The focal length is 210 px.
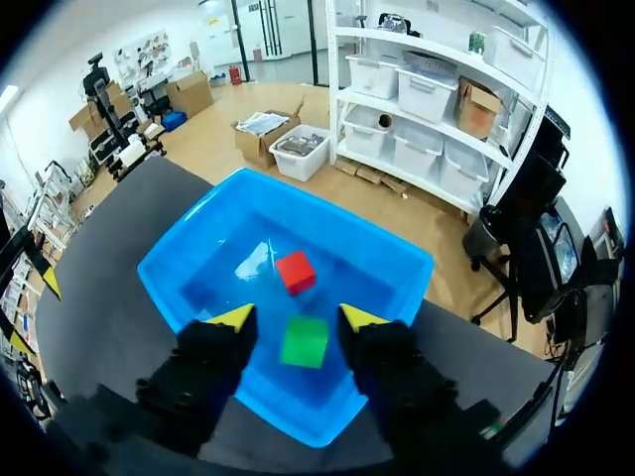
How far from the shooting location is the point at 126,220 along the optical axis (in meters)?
0.295

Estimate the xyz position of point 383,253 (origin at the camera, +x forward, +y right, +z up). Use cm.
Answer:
(17.8, 6.9, -1.9)

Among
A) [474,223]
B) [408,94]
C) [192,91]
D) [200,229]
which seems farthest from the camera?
[192,91]

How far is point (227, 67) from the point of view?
287.5 cm

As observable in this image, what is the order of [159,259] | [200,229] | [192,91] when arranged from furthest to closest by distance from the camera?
1. [192,91]
2. [200,229]
3. [159,259]

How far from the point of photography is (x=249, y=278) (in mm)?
225

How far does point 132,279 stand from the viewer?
22.8 cm

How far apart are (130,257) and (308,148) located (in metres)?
1.308

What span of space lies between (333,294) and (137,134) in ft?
10.649

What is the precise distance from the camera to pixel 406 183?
4.045 ft

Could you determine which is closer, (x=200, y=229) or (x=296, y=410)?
(x=296, y=410)

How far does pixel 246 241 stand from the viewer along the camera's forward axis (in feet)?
0.826

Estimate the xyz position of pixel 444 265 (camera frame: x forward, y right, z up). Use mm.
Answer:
(948, 753, -182)

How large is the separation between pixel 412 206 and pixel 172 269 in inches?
50.87

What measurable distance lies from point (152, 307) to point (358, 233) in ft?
0.868

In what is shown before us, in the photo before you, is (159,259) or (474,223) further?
(474,223)

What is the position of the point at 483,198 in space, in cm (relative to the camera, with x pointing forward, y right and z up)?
(94.1, 110.0, 20.4)

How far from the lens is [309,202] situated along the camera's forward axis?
7.68 inches

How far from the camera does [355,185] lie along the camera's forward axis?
132.3 cm

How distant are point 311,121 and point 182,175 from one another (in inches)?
68.73

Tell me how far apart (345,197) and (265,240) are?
3.542ft

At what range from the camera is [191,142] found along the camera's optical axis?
181.4 cm
